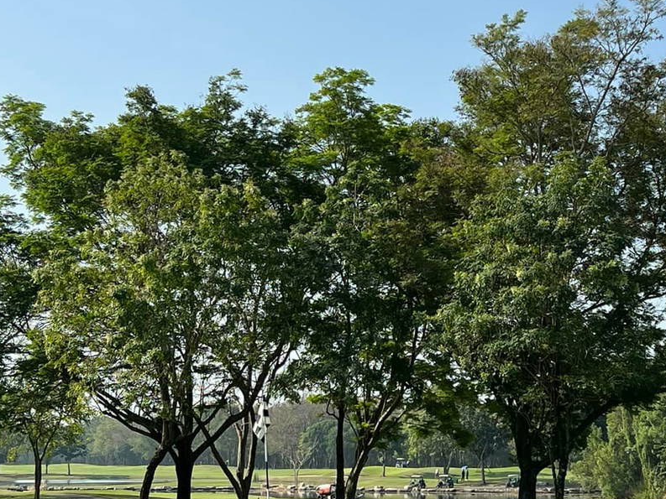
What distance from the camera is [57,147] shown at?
4821cm

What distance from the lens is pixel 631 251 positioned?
1661 inches

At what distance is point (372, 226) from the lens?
43.2m

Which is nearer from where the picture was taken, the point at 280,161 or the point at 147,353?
the point at 147,353

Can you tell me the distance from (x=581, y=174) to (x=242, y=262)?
13647 millimetres

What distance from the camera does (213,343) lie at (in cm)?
4135

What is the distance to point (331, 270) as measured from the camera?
139 ft

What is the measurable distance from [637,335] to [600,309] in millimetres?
1822

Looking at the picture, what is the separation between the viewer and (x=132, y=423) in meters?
48.4

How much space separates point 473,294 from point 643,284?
7.38 metres

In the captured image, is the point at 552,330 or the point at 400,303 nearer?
the point at 552,330

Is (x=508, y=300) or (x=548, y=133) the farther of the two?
(x=548, y=133)

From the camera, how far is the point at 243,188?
45.2 meters

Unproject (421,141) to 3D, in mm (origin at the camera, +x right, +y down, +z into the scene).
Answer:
(4044, -4954, 48388)

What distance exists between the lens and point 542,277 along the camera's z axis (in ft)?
123

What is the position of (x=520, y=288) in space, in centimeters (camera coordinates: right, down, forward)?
(656, 139, 3692)

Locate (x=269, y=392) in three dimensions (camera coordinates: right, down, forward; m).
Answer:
(-2.36, 5.35, 40.53)

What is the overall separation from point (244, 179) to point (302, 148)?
3.00m

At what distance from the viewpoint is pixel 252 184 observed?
140ft

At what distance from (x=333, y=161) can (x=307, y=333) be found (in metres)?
8.84

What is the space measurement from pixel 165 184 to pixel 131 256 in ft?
10.0
